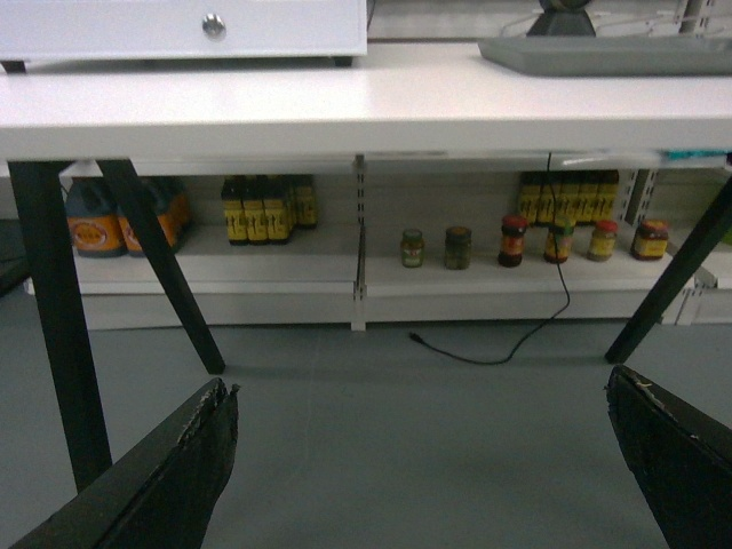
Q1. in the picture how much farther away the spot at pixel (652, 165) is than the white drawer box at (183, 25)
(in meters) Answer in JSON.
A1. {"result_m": 0.678}

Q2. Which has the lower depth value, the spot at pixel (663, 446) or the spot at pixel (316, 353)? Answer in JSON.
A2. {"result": "spot at pixel (663, 446)"}

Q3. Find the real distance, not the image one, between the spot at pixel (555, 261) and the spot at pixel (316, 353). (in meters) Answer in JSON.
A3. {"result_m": 0.723}

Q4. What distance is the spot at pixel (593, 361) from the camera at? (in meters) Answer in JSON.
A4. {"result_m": 1.201}

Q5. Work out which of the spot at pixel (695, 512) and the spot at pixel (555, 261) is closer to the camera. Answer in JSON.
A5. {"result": "spot at pixel (695, 512)"}

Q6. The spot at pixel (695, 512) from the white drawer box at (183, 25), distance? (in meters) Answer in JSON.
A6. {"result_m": 0.520}

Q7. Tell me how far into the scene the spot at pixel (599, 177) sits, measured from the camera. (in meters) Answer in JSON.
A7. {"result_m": 1.468}

